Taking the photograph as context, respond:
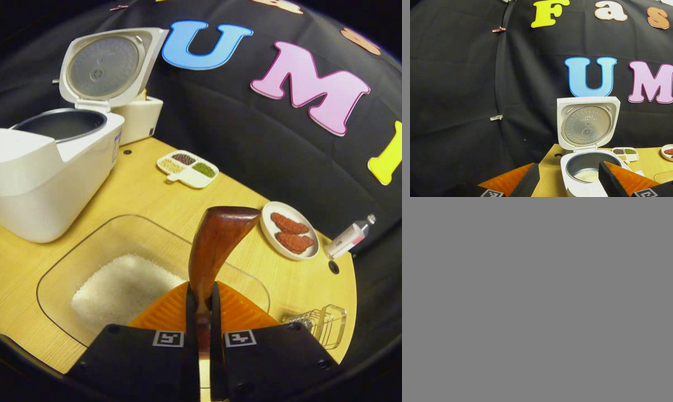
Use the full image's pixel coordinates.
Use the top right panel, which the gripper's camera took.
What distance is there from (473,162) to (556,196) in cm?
58.1

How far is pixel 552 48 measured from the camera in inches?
32.25

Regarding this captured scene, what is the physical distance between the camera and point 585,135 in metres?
0.491

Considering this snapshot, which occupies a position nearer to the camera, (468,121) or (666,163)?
(666,163)

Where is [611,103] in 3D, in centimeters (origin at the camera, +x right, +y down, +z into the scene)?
(24.6, 1.7, 42.0)

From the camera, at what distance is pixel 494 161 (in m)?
0.827

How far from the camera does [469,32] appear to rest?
666mm

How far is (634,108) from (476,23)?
4.117ft

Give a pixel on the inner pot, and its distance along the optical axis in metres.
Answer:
[586, 168], 0.476 metres

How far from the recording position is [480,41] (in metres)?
0.765

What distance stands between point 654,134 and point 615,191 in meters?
0.877

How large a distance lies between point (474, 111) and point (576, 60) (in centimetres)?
73.8

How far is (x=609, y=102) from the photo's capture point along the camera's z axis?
42.2 centimetres

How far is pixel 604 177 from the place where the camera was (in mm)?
101

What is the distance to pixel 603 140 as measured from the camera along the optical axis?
1.600ft

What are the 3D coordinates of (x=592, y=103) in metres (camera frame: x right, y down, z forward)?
(0.171, 0.017, 0.418)

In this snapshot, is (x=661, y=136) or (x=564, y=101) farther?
(x=661, y=136)

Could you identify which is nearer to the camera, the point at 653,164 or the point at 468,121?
the point at 653,164
